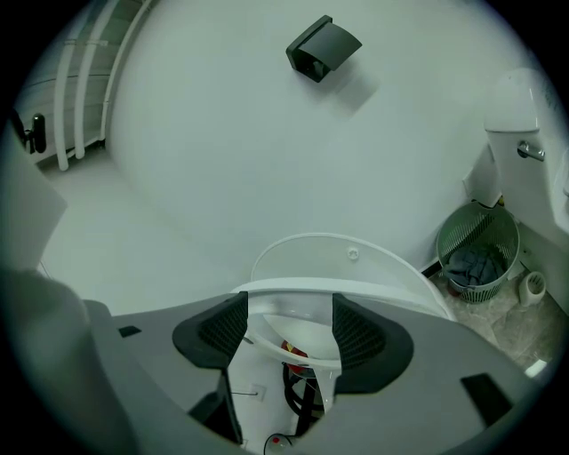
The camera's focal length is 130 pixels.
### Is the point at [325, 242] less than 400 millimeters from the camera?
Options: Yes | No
Yes

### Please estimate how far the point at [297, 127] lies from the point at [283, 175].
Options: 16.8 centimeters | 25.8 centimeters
16.8 centimeters

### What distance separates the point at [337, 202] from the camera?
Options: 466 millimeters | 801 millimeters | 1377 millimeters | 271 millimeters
466 millimeters

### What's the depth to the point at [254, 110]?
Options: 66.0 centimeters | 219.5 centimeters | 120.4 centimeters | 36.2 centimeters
36.2 centimeters

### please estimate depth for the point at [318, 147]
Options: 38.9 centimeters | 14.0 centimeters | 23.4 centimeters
38.9 centimeters

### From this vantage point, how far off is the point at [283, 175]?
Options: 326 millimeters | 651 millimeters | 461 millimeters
461 millimeters

